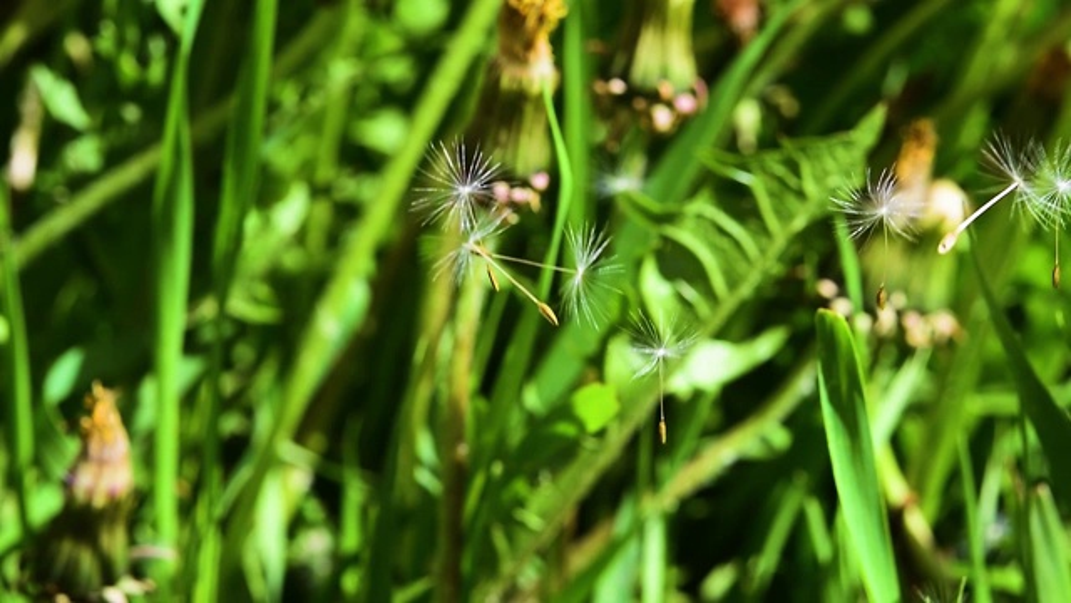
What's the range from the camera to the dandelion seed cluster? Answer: 27.4 centimeters
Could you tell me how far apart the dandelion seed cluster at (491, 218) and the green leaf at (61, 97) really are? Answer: 8.8 centimeters
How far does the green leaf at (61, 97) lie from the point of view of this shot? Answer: 33.3 centimeters
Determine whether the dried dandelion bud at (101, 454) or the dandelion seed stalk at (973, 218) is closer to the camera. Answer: the dandelion seed stalk
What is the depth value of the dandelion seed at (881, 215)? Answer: 25.9 centimeters
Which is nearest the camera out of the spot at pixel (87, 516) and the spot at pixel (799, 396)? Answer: the spot at pixel (87, 516)
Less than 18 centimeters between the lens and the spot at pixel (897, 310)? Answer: nope
